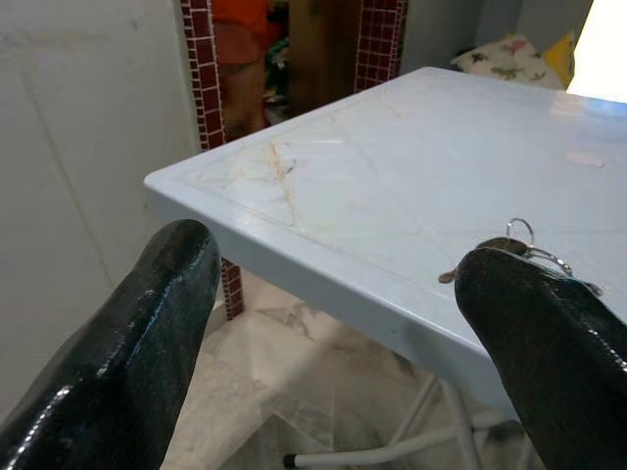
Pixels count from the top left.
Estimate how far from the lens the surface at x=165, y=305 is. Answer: I'd say 6.9 centimeters.
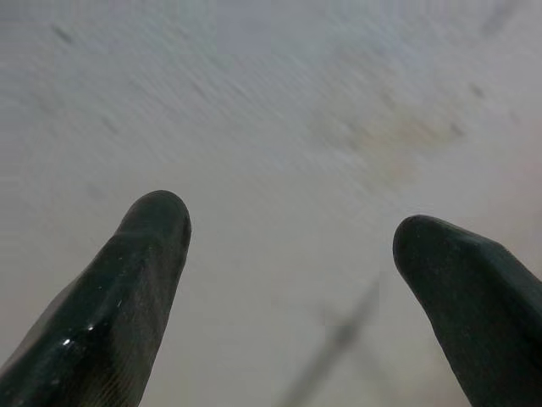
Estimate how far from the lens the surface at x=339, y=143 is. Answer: I'd say 17.9 centimeters.
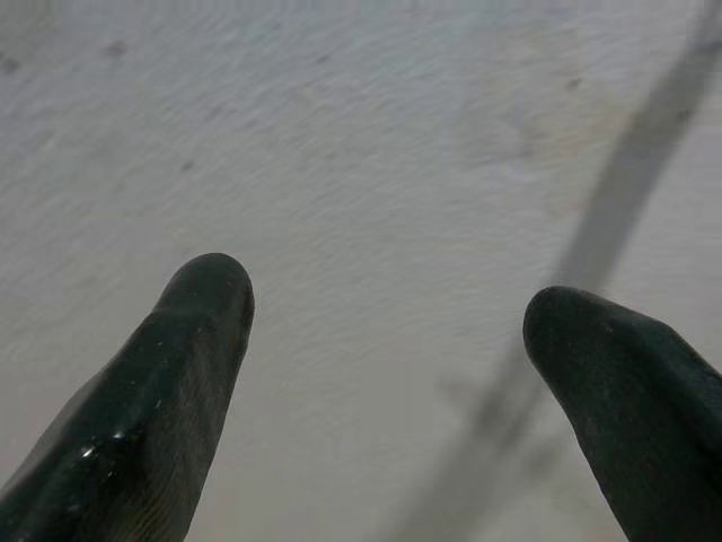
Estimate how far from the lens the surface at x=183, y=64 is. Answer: I'd say 10.7 centimeters.
